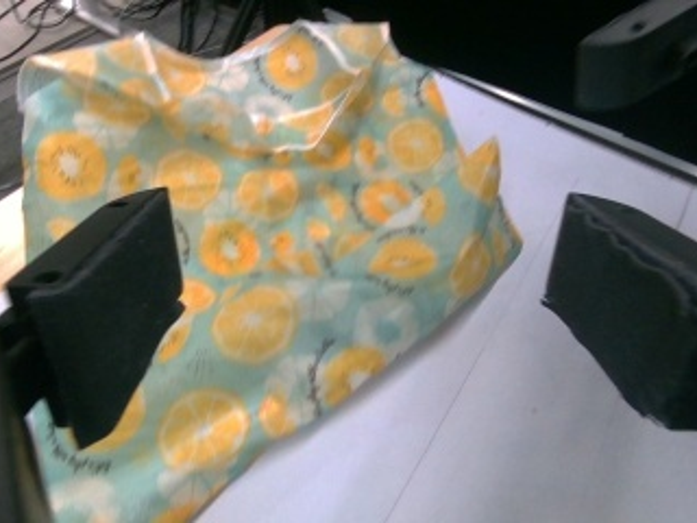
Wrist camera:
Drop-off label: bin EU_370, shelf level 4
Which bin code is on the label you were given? The bin code is EU_370.
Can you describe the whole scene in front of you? A teal cloth with a print of orange and yellow fruit slices lies rumpled on a white surface. Two dark gripper fingers reach in from the left and right sides. Behind the surface it is dark, with some cables at the upper left.
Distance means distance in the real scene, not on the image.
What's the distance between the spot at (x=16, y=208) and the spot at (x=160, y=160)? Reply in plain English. I get 14.6 centimetres.
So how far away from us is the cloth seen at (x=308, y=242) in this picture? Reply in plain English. Approximately 37.2 centimetres.
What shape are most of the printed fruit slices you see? Round
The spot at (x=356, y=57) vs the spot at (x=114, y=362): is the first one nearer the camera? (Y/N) N
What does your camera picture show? It shows a fruit-patterned cloth lying on a white surface between two dark gripper fingers.
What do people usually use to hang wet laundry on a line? Clothespins
